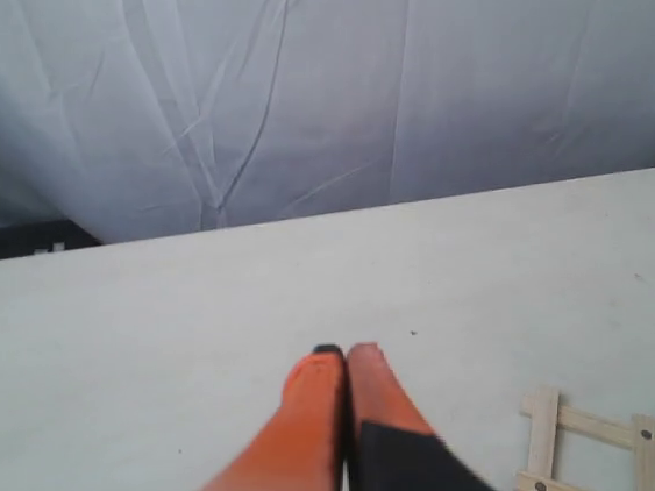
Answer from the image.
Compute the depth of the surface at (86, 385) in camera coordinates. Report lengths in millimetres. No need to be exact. Approximately 481 mm
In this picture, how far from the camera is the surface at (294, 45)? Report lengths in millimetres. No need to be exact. Approximately 659 mm
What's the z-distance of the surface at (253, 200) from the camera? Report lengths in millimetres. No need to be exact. Approximately 800 mm
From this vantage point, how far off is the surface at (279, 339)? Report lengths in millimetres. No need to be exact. Approximately 521 mm
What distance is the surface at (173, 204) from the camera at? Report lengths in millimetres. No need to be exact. Approximately 782 mm
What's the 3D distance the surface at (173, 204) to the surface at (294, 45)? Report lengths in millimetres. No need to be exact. Approximately 273 mm
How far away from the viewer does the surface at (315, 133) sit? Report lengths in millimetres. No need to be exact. Approximately 742 mm
